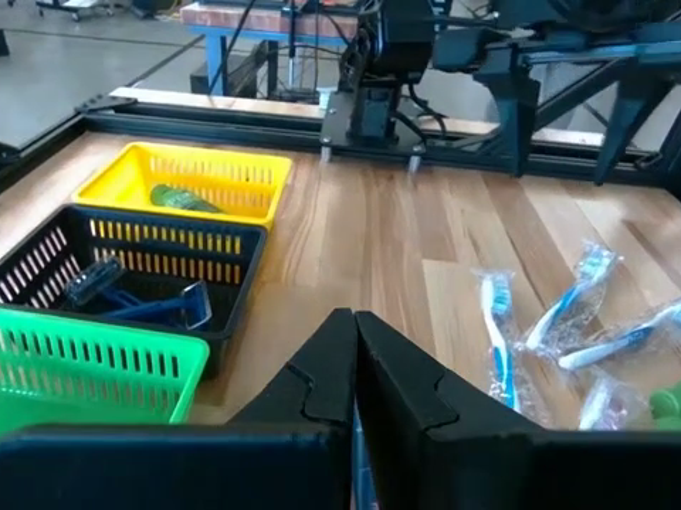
Which is the far one, the surface at (546,415) or the surface at (376,109)? the surface at (376,109)
What distance separates the surface at (369,366) from the camera in centimeters? 8.5 centimetres
When you look at this photo, can you tell me which of the two, the surface at (226,371) or the surface at (14,318), is positioned farther away from the camera that took it? the surface at (226,371)
